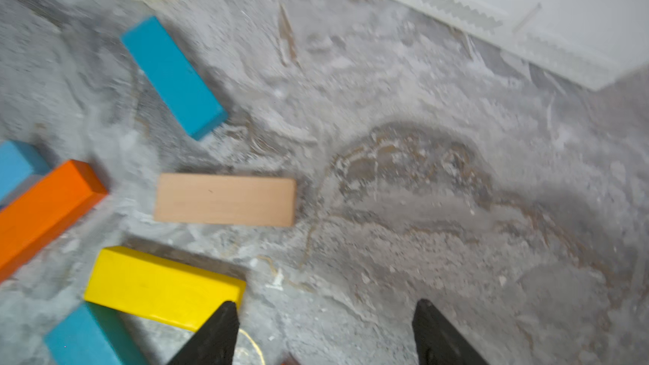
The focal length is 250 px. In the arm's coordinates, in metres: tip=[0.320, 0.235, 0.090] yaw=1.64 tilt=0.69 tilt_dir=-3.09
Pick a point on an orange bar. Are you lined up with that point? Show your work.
Orange bar: at (64, 195)
Spot straight below the gripper: (327, 279)
Offset right in the image: about -0.172 m
Offset up in the image: about 0.049 m
Image right, in the arm's axes = (cos(yaw), sin(yaw)) = (cos(1.64), sin(1.64)) = (-0.069, 0.998)
Image up, in the arm's axes = (-sin(yaw), cos(yaw)) = (-0.998, -0.069)
Move = offset right * image right + offset up * image up = -0.172 * (-0.069, 0.998) + 0.049 * (-0.998, -0.069) = (-0.037, -0.175) m
Target = tip + move = (0.320, 0.235) + (-0.037, -0.175) = (0.283, 0.060) m
Distance to move = sqrt((-0.037)^2 + (-0.175)^2) = 0.179 m
Lined up (within 0.02 m)? 0.179 >= 0.02, so no
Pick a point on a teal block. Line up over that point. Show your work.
Teal block: at (99, 359)
Spot straight below the gripper: (327, 279)
Offset right in the image: about -0.133 m
Offset up in the image: about -0.041 m
Image right, in the arm's axes = (cos(yaw), sin(yaw)) = (cos(1.64), sin(1.64)) = (-0.069, 0.998)
Image up, in the arm's axes = (-sin(yaw), cos(yaw)) = (-0.998, -0.069)
Move = offset right * image right + offset up * image up = -0.133 * (-0.069, 0.998) + (-0.041) * (-0.998, -0.069) = (0.050, -0.130) m
Target = tip + move = (0.320, 0.235) + (0.050, -0.130) = (0.370, 0.105) m
Distance to move = sqrt(0.050^2 + (-0.130)^2) = 0.139 m
Lined up to begin with (within 0.02 m)? 0.139 >= 0.02, so no
